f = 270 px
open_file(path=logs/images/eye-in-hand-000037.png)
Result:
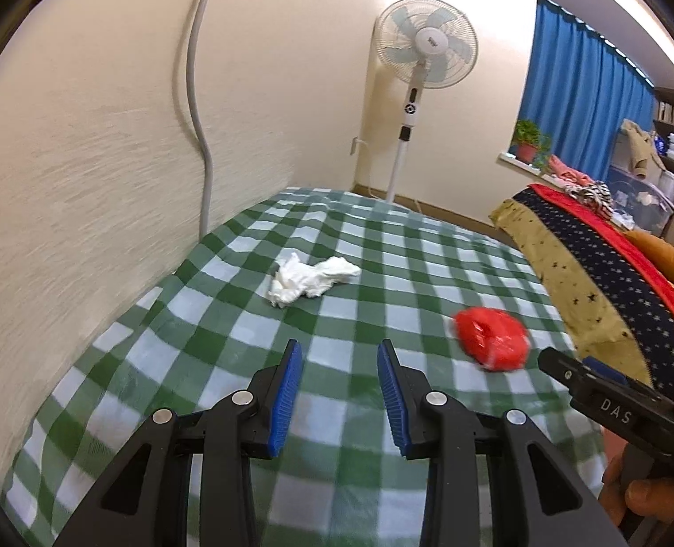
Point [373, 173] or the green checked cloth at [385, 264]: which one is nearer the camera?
The green checked cloth at [385, 264]
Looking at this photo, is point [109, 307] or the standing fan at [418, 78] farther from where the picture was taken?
The standing fan at [418, 78]
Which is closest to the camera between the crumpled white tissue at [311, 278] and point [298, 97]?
The crumpled white tissue at [311, 278]
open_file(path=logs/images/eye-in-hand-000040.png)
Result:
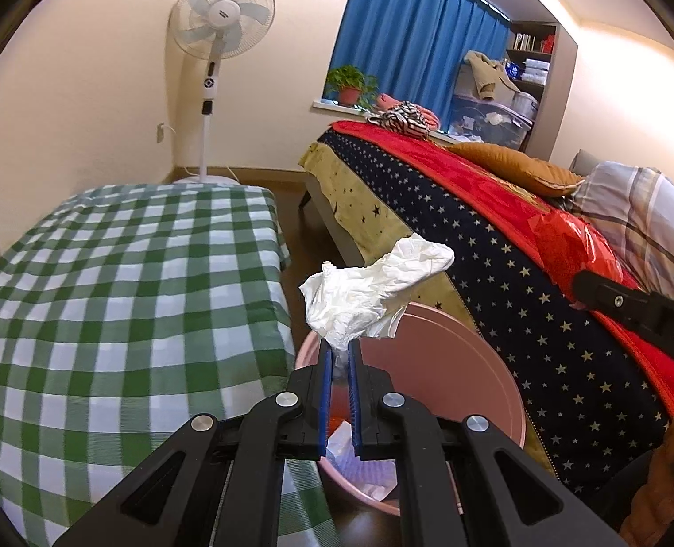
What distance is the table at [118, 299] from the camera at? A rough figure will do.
21 centimetres
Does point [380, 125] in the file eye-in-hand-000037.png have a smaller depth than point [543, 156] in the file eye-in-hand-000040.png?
Yes
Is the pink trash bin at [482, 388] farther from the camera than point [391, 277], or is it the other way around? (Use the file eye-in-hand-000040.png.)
The pink trash bin at [482, 388]
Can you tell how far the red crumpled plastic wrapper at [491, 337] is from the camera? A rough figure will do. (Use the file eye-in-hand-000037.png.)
21 centimetres
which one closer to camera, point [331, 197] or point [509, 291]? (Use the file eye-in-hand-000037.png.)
Point [509, 291]
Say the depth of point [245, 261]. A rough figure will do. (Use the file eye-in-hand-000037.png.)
26 centimetres
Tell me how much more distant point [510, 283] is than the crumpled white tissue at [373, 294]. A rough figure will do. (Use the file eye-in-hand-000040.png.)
14 centimetres
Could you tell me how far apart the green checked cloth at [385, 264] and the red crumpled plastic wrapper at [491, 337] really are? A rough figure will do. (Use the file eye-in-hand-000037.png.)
16 centimetres
